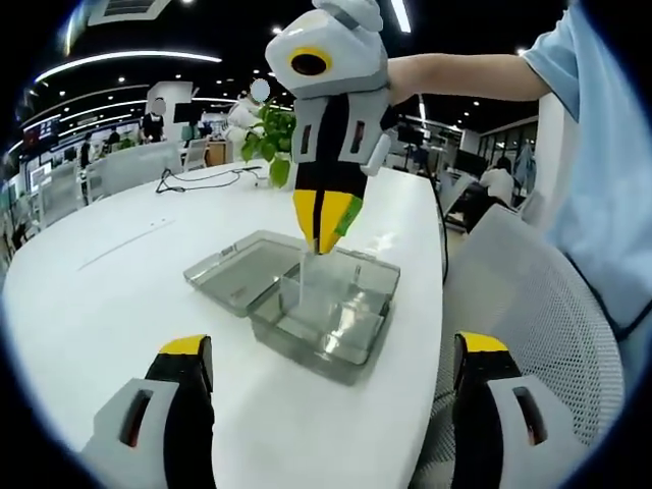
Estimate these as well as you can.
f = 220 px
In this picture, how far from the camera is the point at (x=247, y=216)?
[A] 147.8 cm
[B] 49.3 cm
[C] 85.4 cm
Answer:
[B]
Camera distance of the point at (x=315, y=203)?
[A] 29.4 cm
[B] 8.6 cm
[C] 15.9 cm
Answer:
[C]
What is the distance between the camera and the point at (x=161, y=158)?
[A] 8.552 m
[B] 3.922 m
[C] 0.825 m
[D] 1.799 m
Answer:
[C]
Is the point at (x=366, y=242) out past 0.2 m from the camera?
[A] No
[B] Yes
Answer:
[B]
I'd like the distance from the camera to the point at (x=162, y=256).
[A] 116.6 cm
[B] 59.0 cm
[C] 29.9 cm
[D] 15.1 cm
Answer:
[C]
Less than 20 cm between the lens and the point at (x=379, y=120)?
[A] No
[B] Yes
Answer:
[B]
